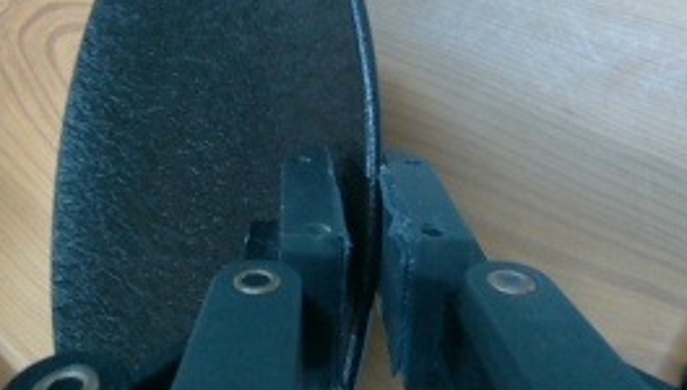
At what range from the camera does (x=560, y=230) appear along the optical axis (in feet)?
0.54

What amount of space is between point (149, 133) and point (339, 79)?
0.314 feet

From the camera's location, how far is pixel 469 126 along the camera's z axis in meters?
0.18

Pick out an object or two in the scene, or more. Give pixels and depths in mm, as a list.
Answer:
- tray [589,81]: 167 mm
- disc [209,107]: 168 mm

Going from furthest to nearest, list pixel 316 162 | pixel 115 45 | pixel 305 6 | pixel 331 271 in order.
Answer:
pixel 115 45 > pixel 305 6 > pixel 316 162 > pixel 331 271

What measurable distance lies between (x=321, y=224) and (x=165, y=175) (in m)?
0.11

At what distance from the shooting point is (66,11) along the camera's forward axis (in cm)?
27.7

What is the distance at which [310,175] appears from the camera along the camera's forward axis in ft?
0.32

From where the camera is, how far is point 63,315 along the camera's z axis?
0.671 feet

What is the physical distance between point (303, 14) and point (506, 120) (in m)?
0.07

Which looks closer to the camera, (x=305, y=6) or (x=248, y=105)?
(x=305, y=6)

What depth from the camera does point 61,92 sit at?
0.27 m

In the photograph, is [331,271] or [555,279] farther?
[555,279]

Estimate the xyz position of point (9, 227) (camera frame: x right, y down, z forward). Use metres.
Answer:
(-0.167, 0.016, 0.272)

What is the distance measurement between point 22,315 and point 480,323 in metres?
0.26

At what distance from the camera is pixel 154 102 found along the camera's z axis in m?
0.18

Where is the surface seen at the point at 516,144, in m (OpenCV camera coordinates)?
(0.051, -0.015, 0.173)

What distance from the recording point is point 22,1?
294 millimetres
